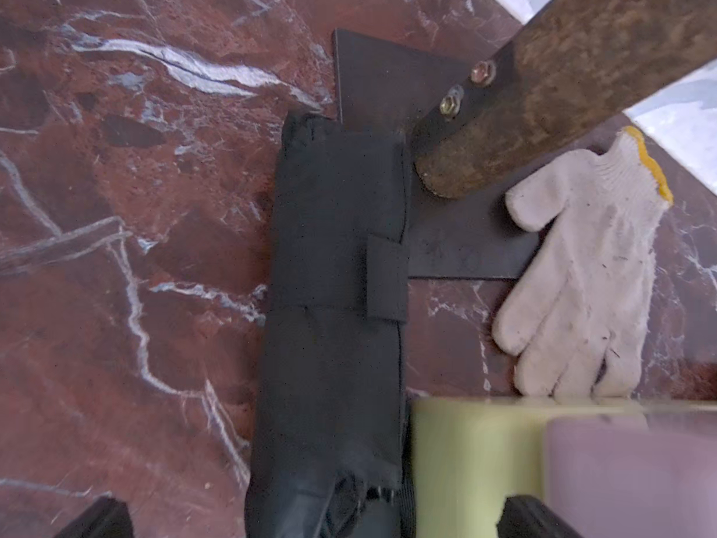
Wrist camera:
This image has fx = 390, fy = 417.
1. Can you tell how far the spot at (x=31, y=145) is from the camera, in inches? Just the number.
6.2
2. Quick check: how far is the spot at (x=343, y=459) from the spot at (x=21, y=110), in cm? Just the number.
19.3
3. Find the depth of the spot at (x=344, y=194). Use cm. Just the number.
16.8
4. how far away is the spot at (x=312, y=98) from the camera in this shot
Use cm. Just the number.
23.0
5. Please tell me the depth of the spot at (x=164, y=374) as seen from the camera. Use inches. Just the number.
6.4
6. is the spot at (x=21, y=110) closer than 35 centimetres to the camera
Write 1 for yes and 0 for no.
1
